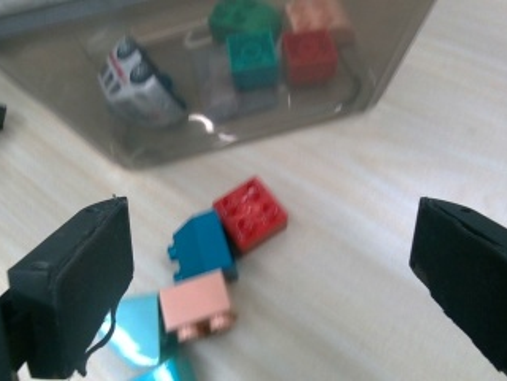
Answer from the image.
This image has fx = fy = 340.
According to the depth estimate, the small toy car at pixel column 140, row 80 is 155 millimetres from the camera.
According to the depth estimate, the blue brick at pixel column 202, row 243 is 173 millimetres from the camera.
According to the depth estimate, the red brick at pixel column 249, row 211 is 191 millimetres from the camera.
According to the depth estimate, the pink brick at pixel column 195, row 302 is 161 millimetres from the camera.
